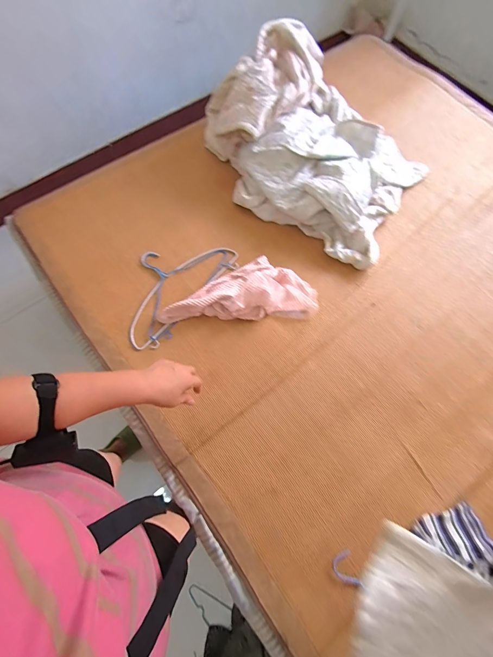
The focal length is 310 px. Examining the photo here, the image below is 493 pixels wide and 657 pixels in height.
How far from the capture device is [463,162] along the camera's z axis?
1183mm

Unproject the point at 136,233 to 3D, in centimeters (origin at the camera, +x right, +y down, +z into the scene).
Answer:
(-37.2, -31.9, 103.9)

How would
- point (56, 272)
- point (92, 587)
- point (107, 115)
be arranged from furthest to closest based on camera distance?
1. point (107, 115)
2. point (56, 272)
3. point (92, 587)

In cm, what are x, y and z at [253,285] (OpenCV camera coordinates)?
(2.0, -12.5, 90.8)

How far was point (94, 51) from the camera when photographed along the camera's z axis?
1.277 metres

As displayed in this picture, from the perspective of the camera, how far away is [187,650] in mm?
1003

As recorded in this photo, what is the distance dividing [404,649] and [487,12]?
271.6 centimetres

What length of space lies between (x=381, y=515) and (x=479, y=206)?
43.50 inches

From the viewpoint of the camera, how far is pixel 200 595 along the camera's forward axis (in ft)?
3.488

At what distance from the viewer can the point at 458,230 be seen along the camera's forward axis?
1.081 metres

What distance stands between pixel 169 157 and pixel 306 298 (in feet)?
2.382

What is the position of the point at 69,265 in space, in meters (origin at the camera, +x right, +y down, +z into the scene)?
(-0.551, -0.195, 0.959)

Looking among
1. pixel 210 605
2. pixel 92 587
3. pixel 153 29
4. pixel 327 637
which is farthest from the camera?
pixel 153 29

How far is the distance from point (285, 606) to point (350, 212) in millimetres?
1052

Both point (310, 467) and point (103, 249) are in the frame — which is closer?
point (310, 467)

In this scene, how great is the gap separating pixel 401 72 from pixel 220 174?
877mm

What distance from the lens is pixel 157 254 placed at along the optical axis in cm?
99.4

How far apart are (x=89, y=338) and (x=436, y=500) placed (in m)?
1.023

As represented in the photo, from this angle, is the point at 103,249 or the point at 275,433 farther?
the point at 103,249

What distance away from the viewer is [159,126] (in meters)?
1.665

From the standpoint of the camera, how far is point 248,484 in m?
0.782

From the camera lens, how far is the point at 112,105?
1486 millimetres

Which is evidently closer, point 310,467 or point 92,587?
point 92,587
